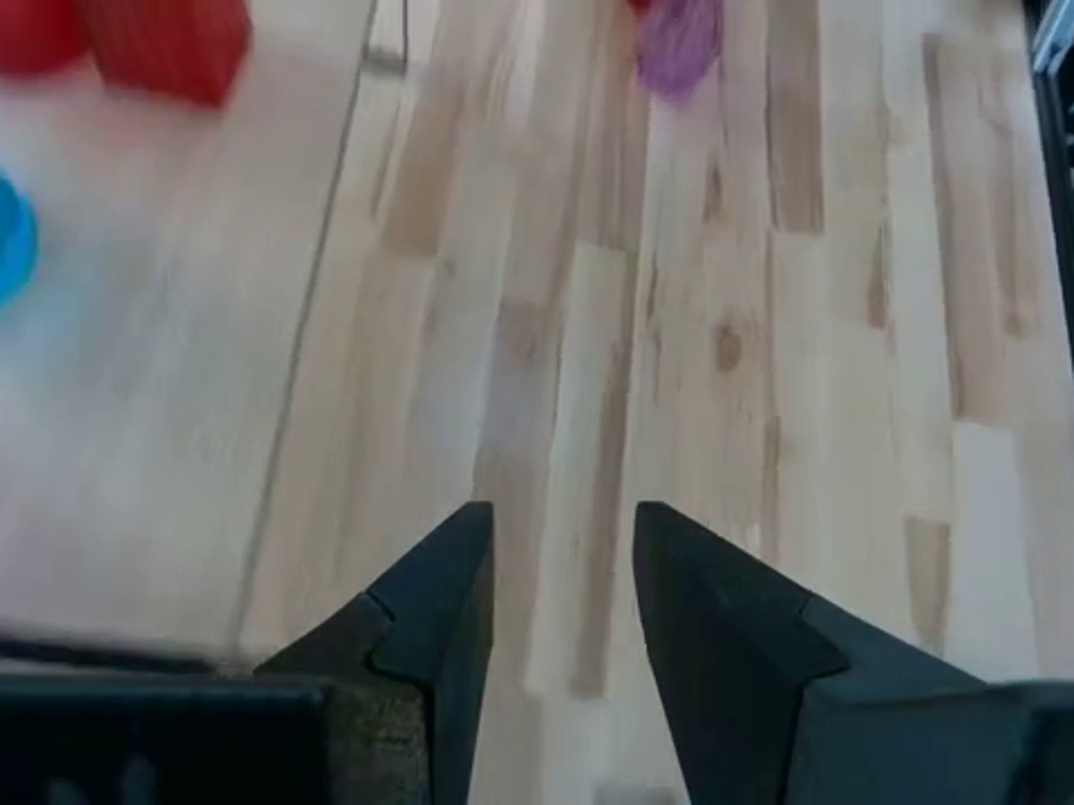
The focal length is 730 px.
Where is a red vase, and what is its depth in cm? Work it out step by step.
Position in the image: (168, 43)
Endpoints: (95, 53), (245, 53)
Span in the image = 245 - 95 = 150 px
Physical span ≈ 5.8 cm
Depth = focal length · physical span / span in the image = 730 · 5.8 / 150 = 28.2 cm
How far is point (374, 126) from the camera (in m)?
0.493
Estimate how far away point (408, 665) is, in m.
0.061
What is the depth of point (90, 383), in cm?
26.7
